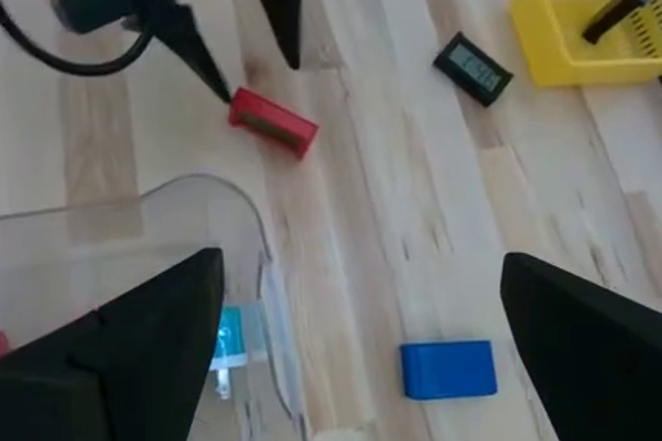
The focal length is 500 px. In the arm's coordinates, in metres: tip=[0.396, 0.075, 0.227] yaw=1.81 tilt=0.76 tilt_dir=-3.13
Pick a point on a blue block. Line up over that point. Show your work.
Blue block: at (449, 370)
Going straight down, the gripper lands at: (257, 345)
Offset right in the image: about 0.128 m
Offset up in the image: about -0.015 m
Image right, in the arm's axes = (cos(yaw), sin(yaw)) = (cos(1.81), sin(1.81)) = (-0.237, 0.972)
Image up, in the arm's axes = (-sin(yaw), cos(yaw)) = (-0.972, -0.237)
Move = offset right * image right + offset up * image up = 0.128 * (-0.237, 0.972) + (-0.015) * (-0.972, -0.237) = (-0.016, 0.128) m
New position = tip + move = (0.396, 0.075) + (-0.016, 0.128) = (0.380, 0.203) m
Distance to move = sqrt((-0.016)^2 + 0.128^2) = 0.129 m
Lined up to begin with (within 0.02 m)? 0.129 >= 0.02, so no
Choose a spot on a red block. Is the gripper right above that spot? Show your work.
Red block: at (258, 114)
Going straight down, the gripper lands at: (257, 345)
Offset right in the image: about -0.011 m
Offset up in the image: about 0.150 m
Image right, in the arm's axes = (cos(yaw), sin(yaw)) = (cos(1.81), sin(1.81)) = (-0.237, 0.972)
Image up, in the arm's axes = (-sin(yaw), cos(yaw)) = (-0.972, -0.237)
Move = offset right * image right + offset up * image up = -0.011 * (-0.237, 0.972) + 0.150 * (-0.972, -0.237) = (-0.143, -0.046) m
New position = tip + move = (0.396, 0.075) + (-0.143, -0.046) = (0.253, 0.029) m
Distance to move = sqrt((-0.143)^2 + (-0.046)^2) = 0.150 m
Lined up (within 0.02 m)? 0.150 >= 0.02, so no
